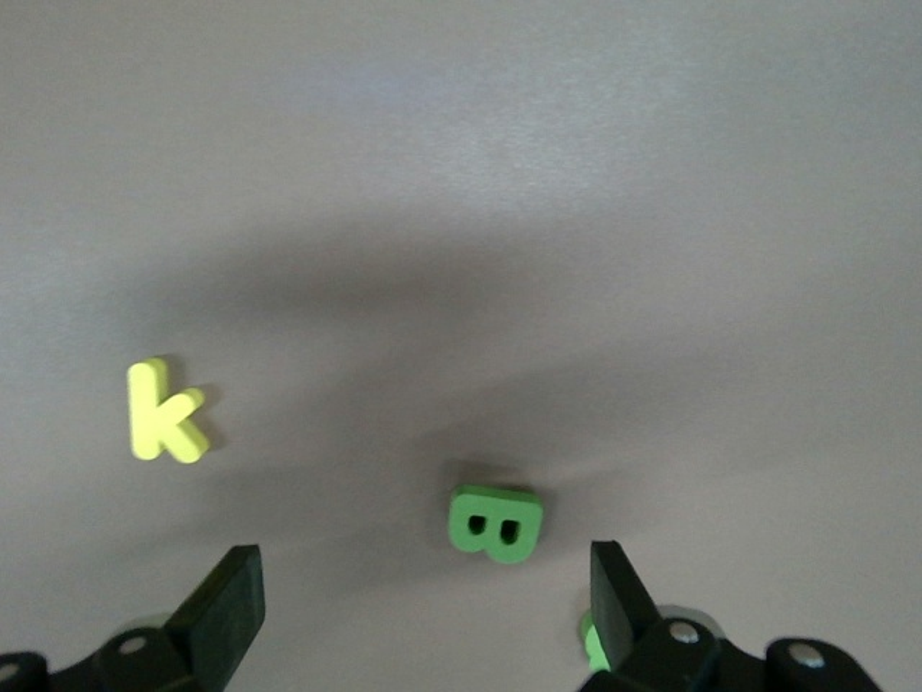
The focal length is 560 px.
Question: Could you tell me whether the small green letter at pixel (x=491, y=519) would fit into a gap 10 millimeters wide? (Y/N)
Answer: N

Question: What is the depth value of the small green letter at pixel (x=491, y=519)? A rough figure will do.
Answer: 19 centimeters

